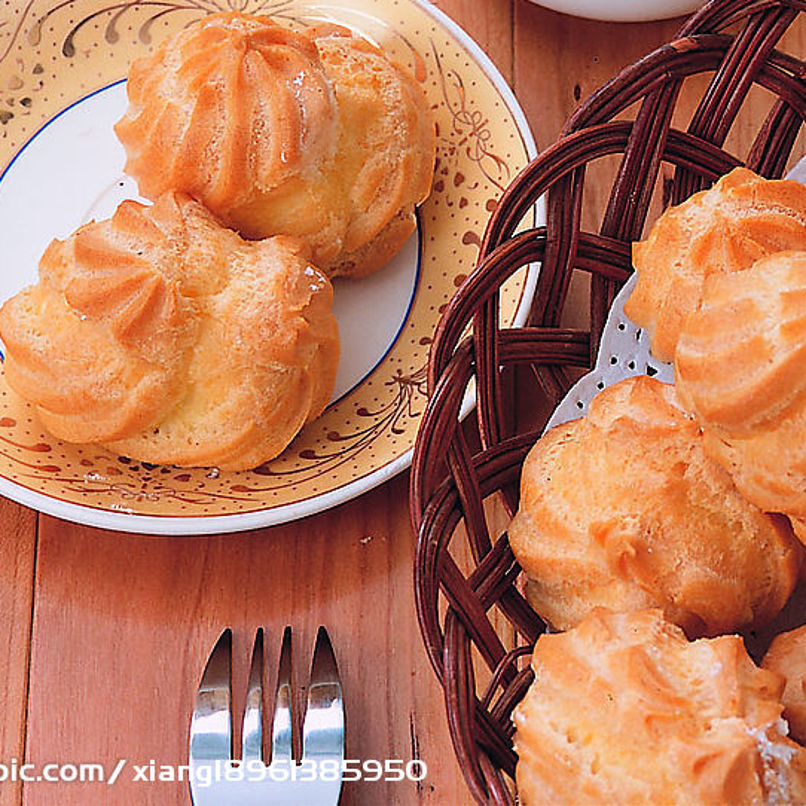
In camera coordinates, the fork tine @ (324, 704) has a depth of 45.8 cm.
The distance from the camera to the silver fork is 45.1 cm.
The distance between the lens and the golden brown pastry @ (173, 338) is 46.2 cm.
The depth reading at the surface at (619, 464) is 41.8 cm.
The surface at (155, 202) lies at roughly 47.9 cm from the camera.
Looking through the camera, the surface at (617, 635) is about 40.0 cm away.
